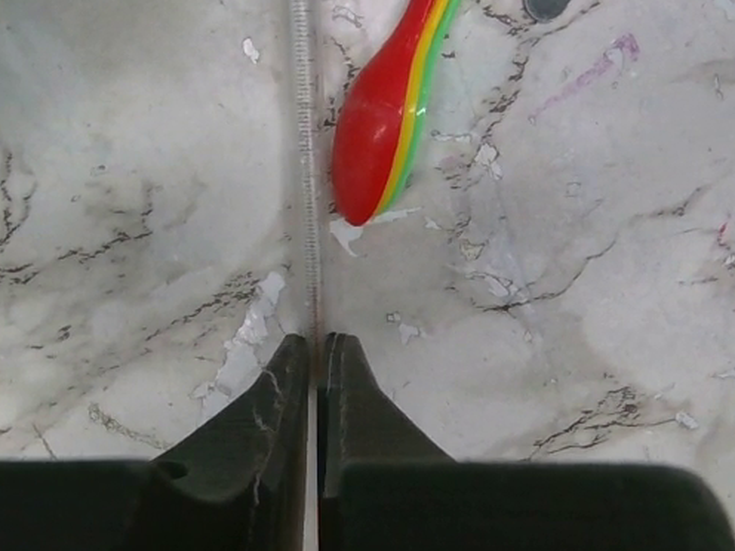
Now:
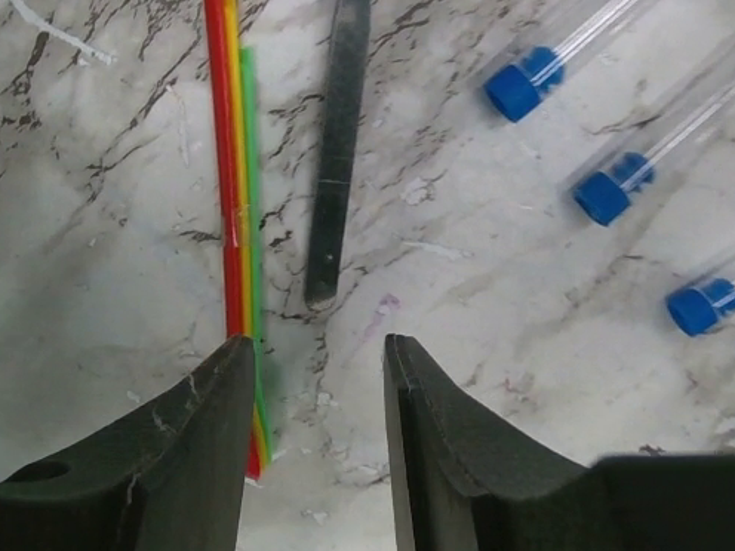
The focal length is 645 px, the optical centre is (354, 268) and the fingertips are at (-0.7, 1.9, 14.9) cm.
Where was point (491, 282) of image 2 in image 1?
out of view
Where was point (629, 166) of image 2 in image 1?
out of view
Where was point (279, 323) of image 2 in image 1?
[476, 19]
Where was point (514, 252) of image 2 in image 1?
out of view
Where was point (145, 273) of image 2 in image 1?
out of view
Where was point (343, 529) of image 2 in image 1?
[427, 363]
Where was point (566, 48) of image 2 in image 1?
out of view
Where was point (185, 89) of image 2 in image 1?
out of view
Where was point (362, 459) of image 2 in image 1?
[495, 267]
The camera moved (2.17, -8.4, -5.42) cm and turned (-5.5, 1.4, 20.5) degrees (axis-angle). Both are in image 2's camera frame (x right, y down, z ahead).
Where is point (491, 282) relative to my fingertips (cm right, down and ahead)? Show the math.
Match in image 1: out of view, so can't triangulate
Depth by eye ≈ 18.3 cm
Right of the camera = (x - centre x) * depth / focal length = (491 - 354) * 18.3 / 645 = 3.9 cm
Down from the camera = (y - centre y) * depth / focal length = (282 - 268) * 18.3 / 645 = 0.4 cm
Offset = (right, down, depth) - fingertips = (3.9, 0.4, 18.3) - (-0.7, 1.9, 14.9) = (4.6, -1.5, 3.4) cm
If I closed now, would that point be between the fingertips? no
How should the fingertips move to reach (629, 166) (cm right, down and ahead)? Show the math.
Match in image 1: out of view, so can't triangulate
Depth by eye ≈ 16.7 cm
Right of the camera = (x - centre x) * depth / focal length = (629 - 354) * 16.7 / 645 = 7.1 cm
Down from the camera = (y - centre y) * depth / focal length = (166 - 268) * 16.7 / 645 = -2.6 cm
Offset = (right, down, depth) - fingertips = (7.1, -2.6, 16.7) - (-0.7, 1.9, 14.9) = (7.8, -4.5, 1.8) cm
If I closed now, would that point be between the fingertips? no
